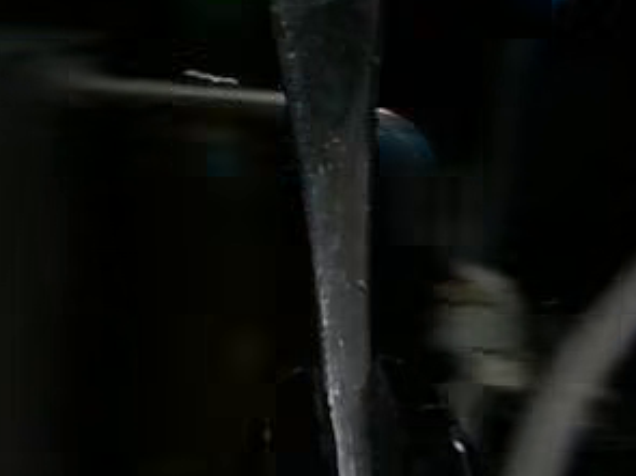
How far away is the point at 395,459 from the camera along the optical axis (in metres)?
0.084

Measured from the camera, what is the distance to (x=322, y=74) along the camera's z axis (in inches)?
4.15

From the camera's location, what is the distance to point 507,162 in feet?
1.393

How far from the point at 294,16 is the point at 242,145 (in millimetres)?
225

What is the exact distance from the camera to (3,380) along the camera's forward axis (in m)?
0.262

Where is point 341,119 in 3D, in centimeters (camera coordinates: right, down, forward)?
(0.3, -1.4, 10.5)

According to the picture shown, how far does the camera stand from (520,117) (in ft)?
1.385

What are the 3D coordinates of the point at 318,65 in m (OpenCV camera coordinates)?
(0.000, -0.020, 0.106)

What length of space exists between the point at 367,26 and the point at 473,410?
0.340 m

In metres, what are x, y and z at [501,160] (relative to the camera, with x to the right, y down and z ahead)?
(0.087, -0.037, 0.423)

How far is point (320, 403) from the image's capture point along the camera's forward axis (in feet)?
0.311

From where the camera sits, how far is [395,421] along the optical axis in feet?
0.290

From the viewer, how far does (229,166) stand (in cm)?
33.0

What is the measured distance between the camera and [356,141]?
0.105 metres
